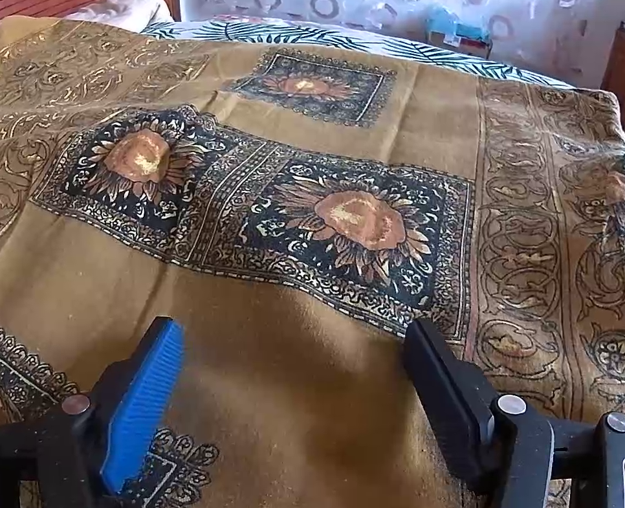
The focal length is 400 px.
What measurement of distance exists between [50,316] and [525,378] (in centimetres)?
16.1

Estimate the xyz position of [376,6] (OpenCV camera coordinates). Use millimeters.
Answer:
(320, -1173, 1667)

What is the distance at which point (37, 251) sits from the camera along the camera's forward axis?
5.40 inches

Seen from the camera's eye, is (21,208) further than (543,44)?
No

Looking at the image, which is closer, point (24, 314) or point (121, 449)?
point (121, 449)

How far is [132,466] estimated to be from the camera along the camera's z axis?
0.069m

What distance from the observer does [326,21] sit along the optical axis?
1.785m

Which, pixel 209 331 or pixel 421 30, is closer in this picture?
pixel 209 331

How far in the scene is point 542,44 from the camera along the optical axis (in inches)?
59.01

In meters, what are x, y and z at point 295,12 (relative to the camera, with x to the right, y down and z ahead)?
(-0.078, -1.218, 1.798)

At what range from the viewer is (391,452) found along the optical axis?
0.327 feet

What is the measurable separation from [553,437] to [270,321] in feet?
0.278

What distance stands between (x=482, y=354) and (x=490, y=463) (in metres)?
0.059

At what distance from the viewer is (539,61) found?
1555 mm

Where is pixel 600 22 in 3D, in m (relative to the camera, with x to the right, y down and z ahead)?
(1.377, -1.045, 1.309)

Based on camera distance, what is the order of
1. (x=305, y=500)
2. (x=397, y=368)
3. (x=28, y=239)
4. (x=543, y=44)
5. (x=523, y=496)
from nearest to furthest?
(x=523, y=496) → (x=305, y=500) → (x=397, y=368) → (x=28, y=239) → (x=543, y=44)

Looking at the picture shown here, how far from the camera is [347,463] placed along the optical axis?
9.9 cm

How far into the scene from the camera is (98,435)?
0.214ft

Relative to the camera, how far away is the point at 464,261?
145 mm

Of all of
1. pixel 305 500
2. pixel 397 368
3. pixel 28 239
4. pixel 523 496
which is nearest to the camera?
pixel 523 496

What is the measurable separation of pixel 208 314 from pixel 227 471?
0.164 ft

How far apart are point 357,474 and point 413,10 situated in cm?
200.4
